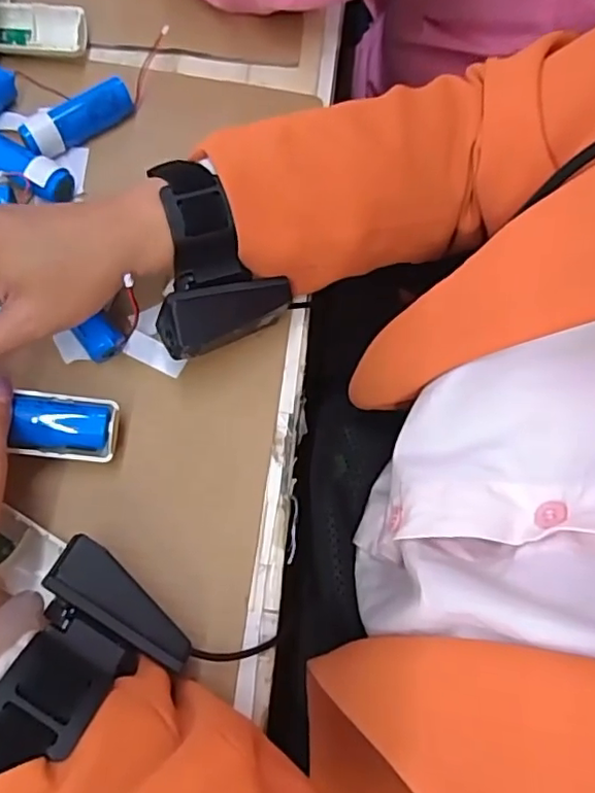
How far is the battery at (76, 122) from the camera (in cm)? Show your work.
Endpoints: (25, 144), (131, 95)
Actual size ~ 7.4 cm
Size in the image = sqrt((131 - 25)**2 + (144 - 95)**2) = 117 px
Focal length ~ 600 px
Depth = focal length * actual size / size in the image = 600 * 7.4 / 117 = 37.9 cm
